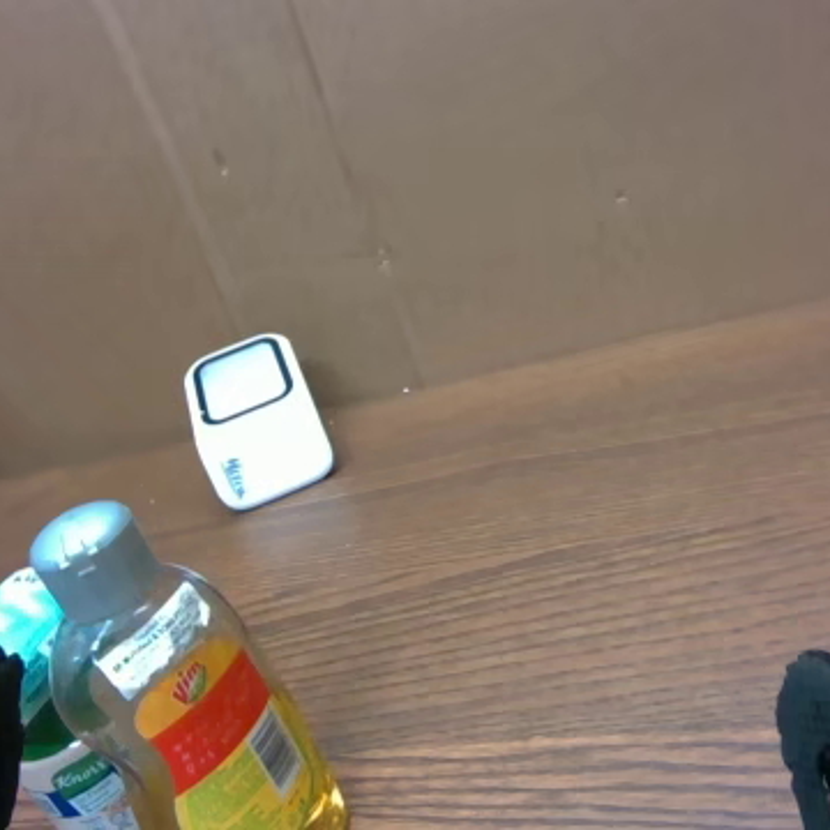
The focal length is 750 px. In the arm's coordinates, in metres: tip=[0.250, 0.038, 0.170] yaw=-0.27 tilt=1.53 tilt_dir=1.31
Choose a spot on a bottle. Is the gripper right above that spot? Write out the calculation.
Bottle: pixel (169, 695)
Where the gripper would land: below the picture
Gap right in the picture ≈ -0.105 m
Gap up in the picture ≈ 0.094 m
Picture right, in the arm's axes = (cos(yaw), sin(yaw)) = (cos(-0.27), sin(-0.27)) = (0.964, -0.267)
Picture up, in the arm's axes = (-sin(yaw), cos(yaw)) = (0.267, 0.964)
Move = gap right * picture right + gap up * picture up = -0.105 * (0.964, -0.267) + 0.094 * (0.267, 0.964) = (-0.076, 0.119) m
Target = tip + move = (0.250, 0.038) + (-0.076, 0.119) = (0.174, 0.157) m
Distance to move = sqrt((-0.076)^2 + 0.119^2) = 0.141 m
Lined up (within 0.02 m)? 0.141 >= 0.02, so no
